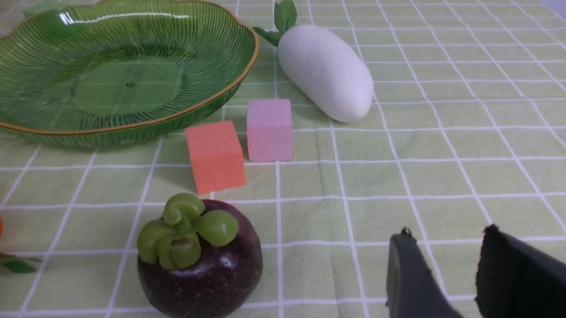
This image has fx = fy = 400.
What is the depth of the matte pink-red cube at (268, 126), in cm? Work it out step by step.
True span ≈ 4.7 cm
Opposite edges: (268, 99), (270, 161)
Span in pixels = √((270 - 268)² + (161 - 99)²) = 62 px
Distance = focal length · true span / span in pixels = 400 · 4.7 / 62 = 30.3 cm
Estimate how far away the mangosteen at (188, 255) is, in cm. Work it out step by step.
True span ≈ 6.3 cm
Opposite edges: (138, 255), (261, 255)
Span in pixels = 261 - 138 = 123 px
Distance = focal length · true span / span in pixels = 400 · 6.3 / 123 = 20.5 cm
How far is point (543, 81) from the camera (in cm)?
40.4
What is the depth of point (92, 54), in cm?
42.0
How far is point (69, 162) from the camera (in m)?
0.311
